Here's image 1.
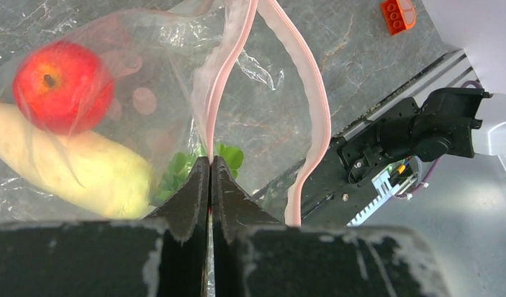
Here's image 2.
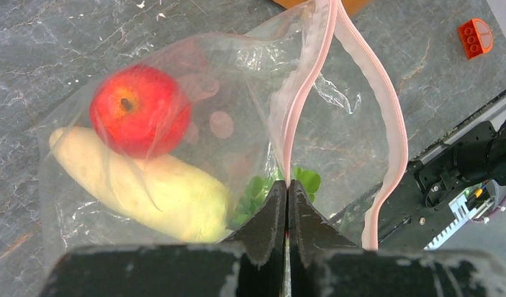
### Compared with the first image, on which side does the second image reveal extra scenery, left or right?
left

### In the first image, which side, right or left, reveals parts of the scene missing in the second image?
right

